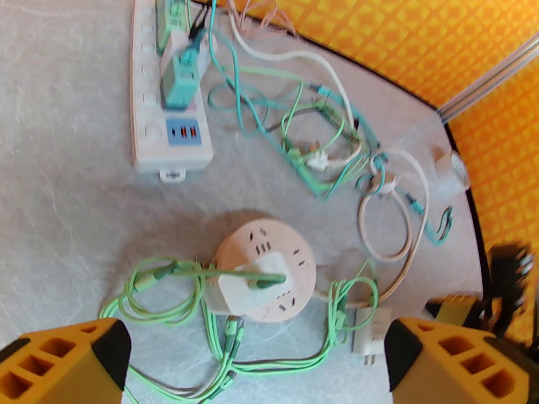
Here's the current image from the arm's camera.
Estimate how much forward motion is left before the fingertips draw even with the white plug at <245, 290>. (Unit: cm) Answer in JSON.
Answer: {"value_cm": 9.0}
